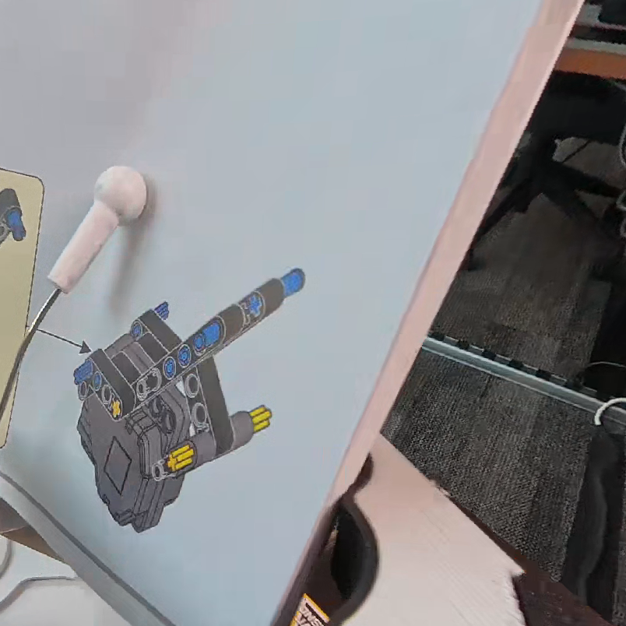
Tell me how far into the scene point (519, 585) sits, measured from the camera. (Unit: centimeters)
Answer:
9.0 cm
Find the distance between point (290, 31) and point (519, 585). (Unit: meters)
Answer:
0.092 m
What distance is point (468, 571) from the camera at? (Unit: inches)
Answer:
3.6 in
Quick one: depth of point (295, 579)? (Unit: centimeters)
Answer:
10.6 cm
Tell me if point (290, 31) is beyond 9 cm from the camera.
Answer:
Yes
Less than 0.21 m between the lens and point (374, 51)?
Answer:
Yes
